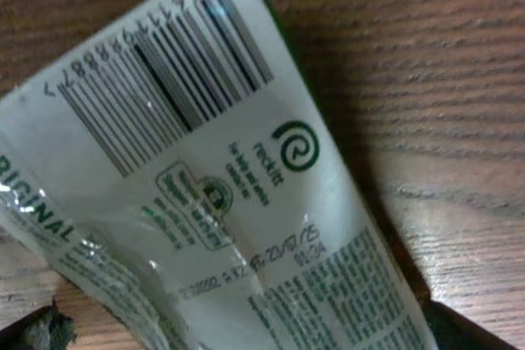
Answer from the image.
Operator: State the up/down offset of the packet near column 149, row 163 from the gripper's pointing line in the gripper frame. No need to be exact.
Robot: 2 in up
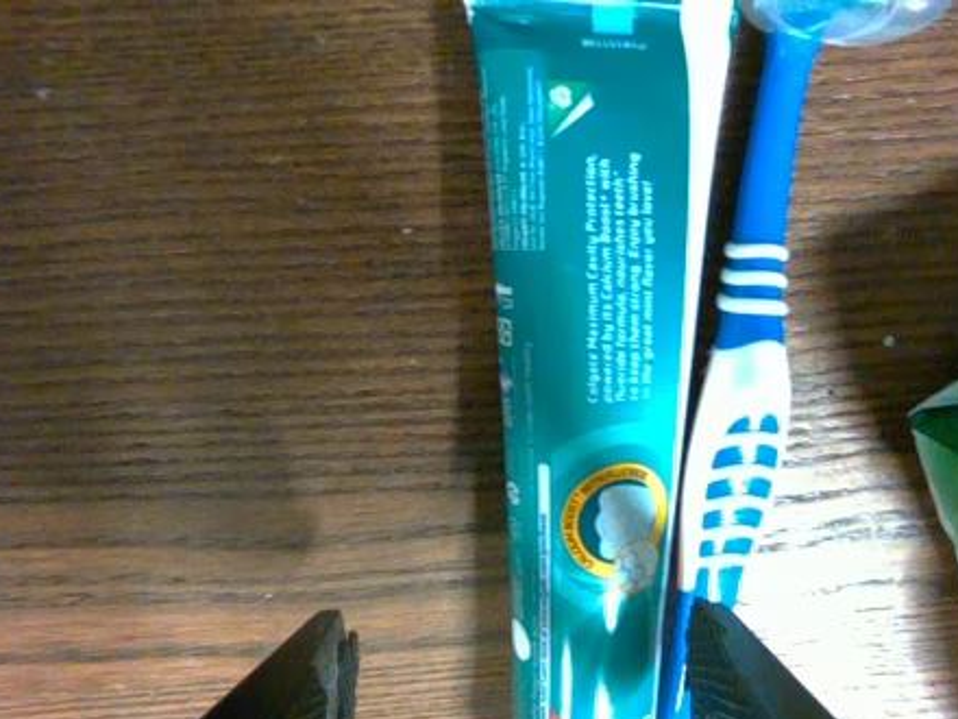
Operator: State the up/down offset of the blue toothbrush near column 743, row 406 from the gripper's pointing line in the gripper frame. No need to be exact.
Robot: 1 in up
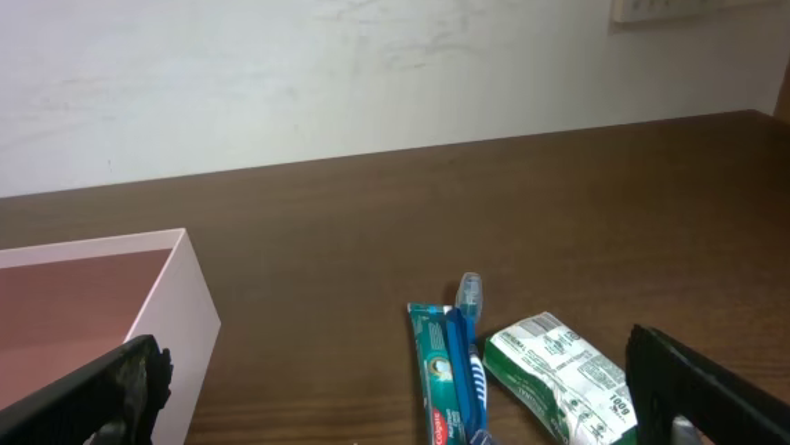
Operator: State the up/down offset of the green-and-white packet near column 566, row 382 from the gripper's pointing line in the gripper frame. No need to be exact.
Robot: 5 in down
